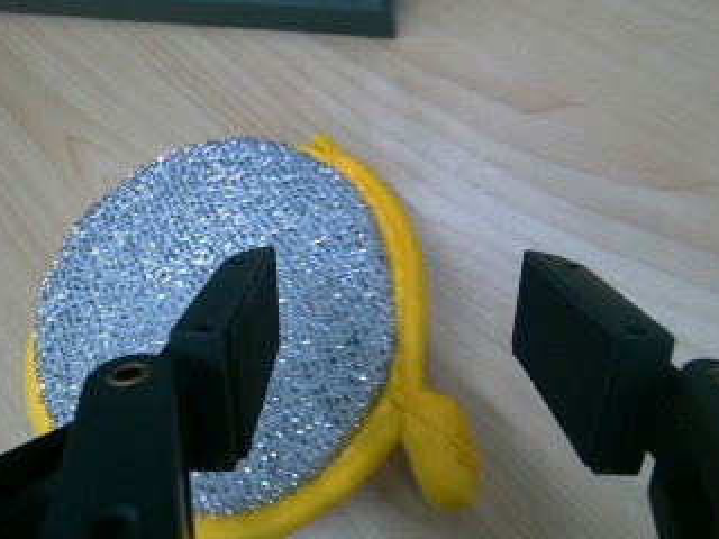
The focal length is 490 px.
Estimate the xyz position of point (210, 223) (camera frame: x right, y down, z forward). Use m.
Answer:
(-0.045, -0.014, 0.148)

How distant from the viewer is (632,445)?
0.07 meters

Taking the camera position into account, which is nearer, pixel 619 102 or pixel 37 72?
pixel 619 102

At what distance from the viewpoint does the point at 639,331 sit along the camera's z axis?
71mm

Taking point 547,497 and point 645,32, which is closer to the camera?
point 547,497

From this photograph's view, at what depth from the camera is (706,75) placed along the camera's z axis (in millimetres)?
166

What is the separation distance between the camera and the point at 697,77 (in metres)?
0.17

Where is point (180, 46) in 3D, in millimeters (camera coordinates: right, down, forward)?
(-79, -99, 216)

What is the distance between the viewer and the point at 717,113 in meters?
0.16

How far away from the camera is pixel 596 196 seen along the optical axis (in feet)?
0.51

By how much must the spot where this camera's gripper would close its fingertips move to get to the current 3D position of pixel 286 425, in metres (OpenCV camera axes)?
(-0.027, 0.033, 0.011)

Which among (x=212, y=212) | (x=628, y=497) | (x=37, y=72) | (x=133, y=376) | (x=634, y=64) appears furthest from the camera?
(x=37, y=72)

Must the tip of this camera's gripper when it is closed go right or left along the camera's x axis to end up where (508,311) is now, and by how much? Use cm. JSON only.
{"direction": "right", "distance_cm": 3.7}

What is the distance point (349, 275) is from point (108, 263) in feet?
0.24

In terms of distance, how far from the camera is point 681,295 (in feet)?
0.46

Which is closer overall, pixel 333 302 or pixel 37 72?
pixel 333 302

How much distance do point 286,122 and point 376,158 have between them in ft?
0.13

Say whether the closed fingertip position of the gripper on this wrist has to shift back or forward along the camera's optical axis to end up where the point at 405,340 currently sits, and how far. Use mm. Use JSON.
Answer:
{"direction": "forward", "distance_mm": 23}

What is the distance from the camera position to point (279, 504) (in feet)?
0.40

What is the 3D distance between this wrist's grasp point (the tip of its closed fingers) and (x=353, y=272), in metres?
0.03

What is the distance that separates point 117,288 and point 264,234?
0.05m

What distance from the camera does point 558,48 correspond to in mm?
181

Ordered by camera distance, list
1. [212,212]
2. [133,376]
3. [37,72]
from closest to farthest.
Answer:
[133,376], [212,212], [37,72]

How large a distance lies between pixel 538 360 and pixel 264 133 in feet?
0.46

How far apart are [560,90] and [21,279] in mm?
211

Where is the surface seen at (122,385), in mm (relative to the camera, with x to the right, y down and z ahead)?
(-32, 15, 65)
